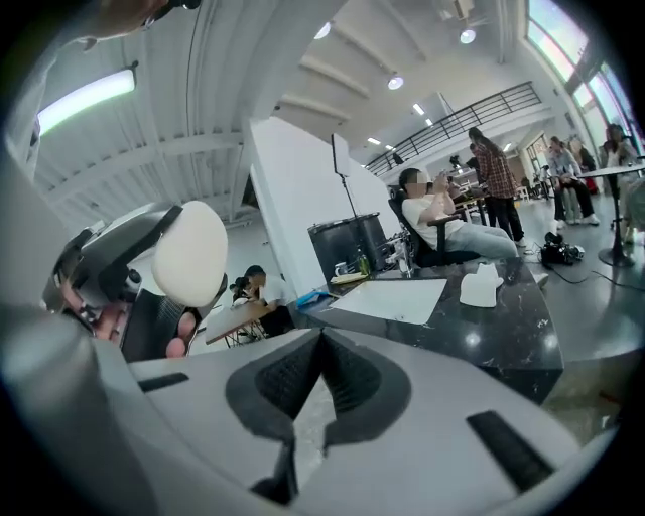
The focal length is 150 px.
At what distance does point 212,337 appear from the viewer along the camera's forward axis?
106.1 cm

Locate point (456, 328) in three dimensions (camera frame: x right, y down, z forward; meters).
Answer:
(0.301, 0.164, 0.254)

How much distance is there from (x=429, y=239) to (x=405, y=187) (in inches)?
21.05

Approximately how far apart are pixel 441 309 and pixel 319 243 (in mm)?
1461

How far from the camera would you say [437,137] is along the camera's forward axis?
3.747 m

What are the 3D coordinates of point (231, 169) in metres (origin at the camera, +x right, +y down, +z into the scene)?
(-1.526, -1.446, 2.163)

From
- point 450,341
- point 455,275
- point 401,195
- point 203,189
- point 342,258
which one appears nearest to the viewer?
point 450,341

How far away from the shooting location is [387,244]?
2497 millimetres

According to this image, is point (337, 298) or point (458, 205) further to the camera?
point (458, 205)

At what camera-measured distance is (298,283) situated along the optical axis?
1364 mm

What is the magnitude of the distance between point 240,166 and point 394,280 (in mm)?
2520

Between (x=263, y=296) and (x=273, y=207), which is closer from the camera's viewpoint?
(x=273, y=207)

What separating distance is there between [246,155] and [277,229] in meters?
1.404

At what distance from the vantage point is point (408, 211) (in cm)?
116.4

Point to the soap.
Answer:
(188, 251)

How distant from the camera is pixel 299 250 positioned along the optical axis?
1.342 m

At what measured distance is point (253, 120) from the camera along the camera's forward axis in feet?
3.964

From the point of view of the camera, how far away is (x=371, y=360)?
0.061 metres
